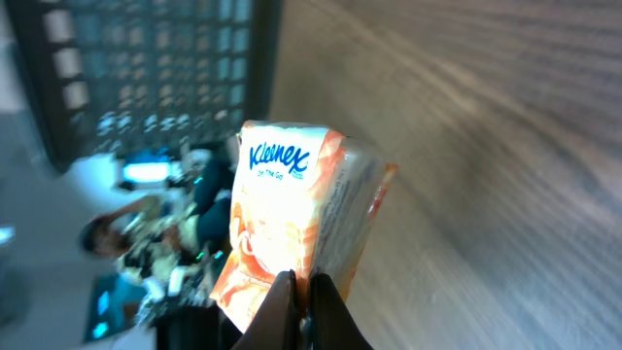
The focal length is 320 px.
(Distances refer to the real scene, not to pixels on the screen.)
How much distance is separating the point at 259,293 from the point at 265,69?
0.39m

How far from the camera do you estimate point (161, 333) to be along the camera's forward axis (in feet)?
1.43

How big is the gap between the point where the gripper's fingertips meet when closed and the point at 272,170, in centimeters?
3.8

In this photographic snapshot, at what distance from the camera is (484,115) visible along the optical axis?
0.15 meters

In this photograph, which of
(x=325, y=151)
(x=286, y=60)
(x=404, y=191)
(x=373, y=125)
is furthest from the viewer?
(x=286, y=60)

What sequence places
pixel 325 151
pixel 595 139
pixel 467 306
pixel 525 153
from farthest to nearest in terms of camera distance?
1. pixel 467 306
2. pixel 525 153
3. pixel 595 139
4. pixel 325 151

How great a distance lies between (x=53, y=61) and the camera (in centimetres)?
32.1

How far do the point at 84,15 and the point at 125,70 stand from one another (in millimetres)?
63

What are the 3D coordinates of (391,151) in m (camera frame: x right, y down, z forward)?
(0.057, -0.016, 0.217)

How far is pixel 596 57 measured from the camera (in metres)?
0.11

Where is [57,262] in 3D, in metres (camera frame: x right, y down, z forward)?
(-1.624, 0.572, 2.024)

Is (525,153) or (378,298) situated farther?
(378,298)

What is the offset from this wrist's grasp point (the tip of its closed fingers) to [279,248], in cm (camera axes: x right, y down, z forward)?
(-0.9, -1.2, 0.1)

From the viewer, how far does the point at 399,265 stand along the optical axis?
21.5 cm

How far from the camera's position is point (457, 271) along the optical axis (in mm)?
171

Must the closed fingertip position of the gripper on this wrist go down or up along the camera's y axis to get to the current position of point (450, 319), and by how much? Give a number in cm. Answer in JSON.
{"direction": "down", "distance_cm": 4.8}

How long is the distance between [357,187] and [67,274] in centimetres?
261.5

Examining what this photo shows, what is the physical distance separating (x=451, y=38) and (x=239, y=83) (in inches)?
12.56

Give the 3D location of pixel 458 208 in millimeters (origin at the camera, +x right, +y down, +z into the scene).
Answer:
(80, 19, 169)

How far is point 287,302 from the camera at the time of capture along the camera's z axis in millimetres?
72

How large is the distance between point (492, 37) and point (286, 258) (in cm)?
13.9

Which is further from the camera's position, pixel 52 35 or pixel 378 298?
pixel 52 35

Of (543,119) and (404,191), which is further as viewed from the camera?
(404,191)

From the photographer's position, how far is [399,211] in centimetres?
21.2

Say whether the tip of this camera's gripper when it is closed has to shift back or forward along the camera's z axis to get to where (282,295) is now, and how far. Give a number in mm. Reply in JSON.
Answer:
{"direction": "back", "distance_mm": 19}

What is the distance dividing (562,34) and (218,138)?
418 millimetres

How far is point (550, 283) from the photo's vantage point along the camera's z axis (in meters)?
0.13
